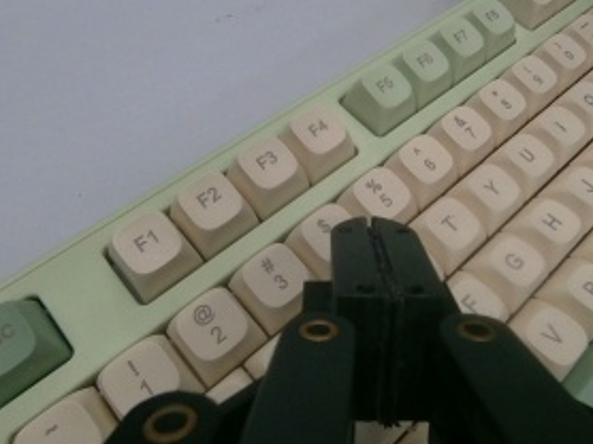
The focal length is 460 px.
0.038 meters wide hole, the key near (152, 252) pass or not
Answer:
Yes
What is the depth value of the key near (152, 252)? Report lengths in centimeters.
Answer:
About 11.4 centimeters
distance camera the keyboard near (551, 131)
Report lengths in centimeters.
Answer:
About 14.9 centimeters
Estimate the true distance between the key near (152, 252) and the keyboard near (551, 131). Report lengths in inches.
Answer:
About 5.0 inches
